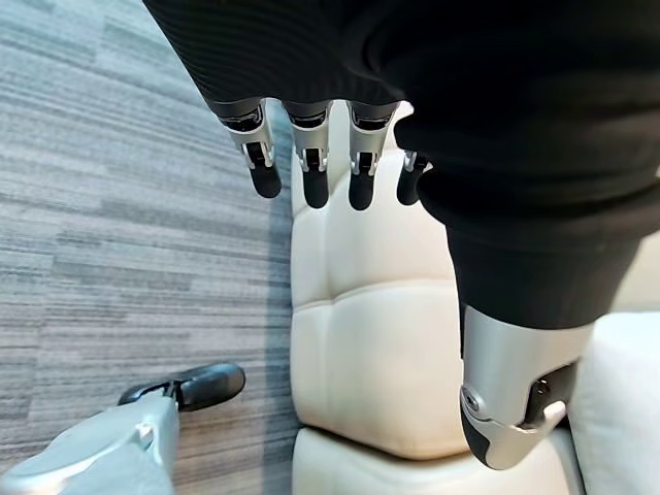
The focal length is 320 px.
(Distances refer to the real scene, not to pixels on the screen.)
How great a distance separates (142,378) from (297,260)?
33.2 cm

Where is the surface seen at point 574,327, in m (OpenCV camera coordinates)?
(0.044, 0.011, 0.061)

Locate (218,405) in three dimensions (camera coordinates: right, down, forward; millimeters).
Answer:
(-221, 256, 596)

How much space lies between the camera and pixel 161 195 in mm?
630

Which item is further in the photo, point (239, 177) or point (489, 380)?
point (239, 177)

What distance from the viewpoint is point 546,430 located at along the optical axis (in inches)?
3.00

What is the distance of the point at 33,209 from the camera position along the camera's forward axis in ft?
1.718

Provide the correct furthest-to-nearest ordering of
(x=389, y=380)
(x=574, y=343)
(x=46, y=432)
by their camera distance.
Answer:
(x=46, y=432), (x=389, y=380), (x=574, y=343)

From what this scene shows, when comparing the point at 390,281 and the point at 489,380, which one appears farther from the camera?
the point at 390,281

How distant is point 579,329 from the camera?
0.061 meters

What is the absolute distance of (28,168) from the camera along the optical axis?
53.3 cm

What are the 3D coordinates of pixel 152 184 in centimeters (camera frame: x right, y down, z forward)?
(-36.0, -16.1, 62.7)

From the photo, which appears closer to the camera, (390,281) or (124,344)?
(390,281)

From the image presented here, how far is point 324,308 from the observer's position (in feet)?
1.706

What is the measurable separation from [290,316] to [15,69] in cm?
66.7

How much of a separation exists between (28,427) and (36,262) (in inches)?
9.68

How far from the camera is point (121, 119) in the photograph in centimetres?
62.7

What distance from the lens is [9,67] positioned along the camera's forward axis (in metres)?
0.549

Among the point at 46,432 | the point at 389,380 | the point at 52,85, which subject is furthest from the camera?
the point at 52,85

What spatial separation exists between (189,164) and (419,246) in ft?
1.711

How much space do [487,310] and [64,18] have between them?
3.028ft

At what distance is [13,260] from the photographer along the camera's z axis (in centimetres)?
49.5

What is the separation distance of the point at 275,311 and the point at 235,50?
65.4 cm
